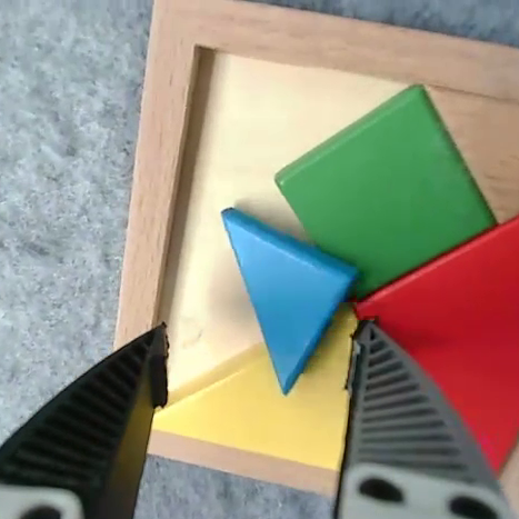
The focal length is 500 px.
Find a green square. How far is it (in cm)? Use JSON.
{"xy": [386, 188], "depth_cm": 11.1}
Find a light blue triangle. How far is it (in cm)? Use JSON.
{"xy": [292, 293], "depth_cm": 11.6}
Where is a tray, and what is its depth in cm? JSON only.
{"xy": [165, 168], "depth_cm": 11.7}
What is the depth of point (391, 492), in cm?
7.5
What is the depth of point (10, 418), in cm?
16.5
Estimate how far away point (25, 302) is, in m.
0.148
